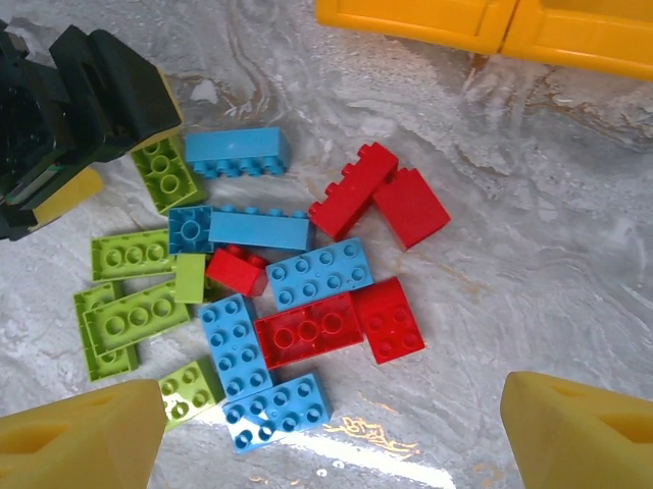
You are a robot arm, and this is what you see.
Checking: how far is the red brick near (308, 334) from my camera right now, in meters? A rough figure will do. I'd estimate 0.25 m.
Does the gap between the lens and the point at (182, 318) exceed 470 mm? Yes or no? no
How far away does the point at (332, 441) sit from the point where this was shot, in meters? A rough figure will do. 0.26 m from the camera.
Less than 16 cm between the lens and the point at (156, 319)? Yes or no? no
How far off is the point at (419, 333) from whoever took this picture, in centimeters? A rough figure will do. That's 24 cm.
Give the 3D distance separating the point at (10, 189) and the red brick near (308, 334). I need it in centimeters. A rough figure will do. The distance is about 17 cm.
